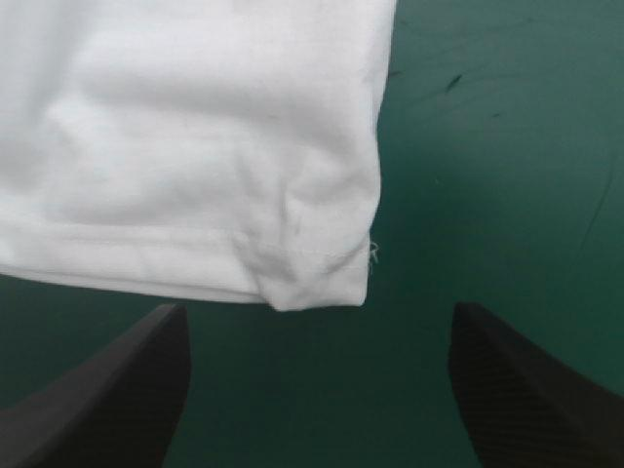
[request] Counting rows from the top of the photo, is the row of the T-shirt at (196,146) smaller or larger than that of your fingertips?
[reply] The row number is smaller for the T-shirt at (196,146).
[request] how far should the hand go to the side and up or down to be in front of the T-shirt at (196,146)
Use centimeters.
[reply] In its own frame, the gripper should go toward the T-shirt at (196,146) by 3.9cm to the left and 3.7cm up.
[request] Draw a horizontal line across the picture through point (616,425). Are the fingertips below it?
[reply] No.
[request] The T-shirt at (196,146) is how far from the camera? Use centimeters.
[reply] Measured from the camera, the T-shirt at (196,146) is 15.9cm away.
